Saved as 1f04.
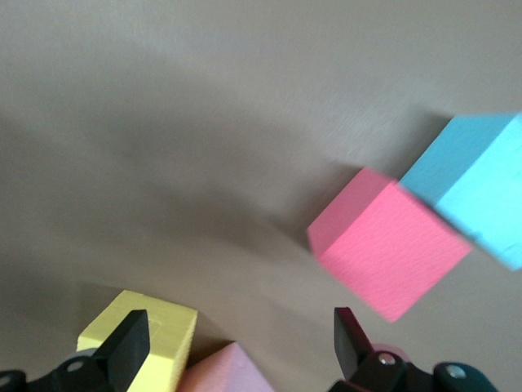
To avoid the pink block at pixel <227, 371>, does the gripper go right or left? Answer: right
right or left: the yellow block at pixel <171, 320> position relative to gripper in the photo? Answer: left
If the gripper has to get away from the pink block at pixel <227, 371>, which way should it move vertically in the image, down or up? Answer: up
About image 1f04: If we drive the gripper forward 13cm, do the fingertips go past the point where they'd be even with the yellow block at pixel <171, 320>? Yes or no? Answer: yes
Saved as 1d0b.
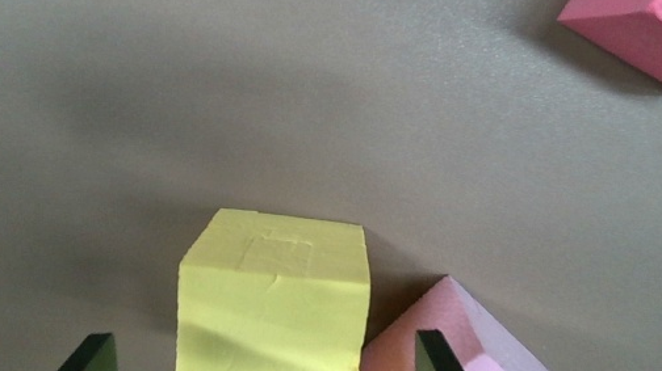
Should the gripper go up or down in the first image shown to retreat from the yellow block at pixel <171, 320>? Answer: up
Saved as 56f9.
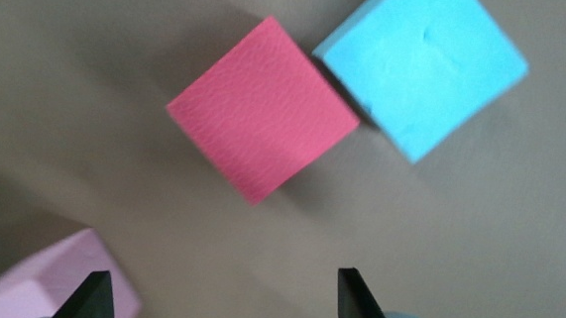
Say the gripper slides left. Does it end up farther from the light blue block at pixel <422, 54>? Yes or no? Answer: yes
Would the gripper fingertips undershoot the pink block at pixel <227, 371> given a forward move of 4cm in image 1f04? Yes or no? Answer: yes
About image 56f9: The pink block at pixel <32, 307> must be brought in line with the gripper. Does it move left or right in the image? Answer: right
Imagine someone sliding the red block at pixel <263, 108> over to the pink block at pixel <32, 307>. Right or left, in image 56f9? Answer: left
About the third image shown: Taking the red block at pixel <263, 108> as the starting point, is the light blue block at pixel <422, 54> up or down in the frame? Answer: up
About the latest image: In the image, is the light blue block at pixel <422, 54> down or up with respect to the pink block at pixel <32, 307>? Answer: up
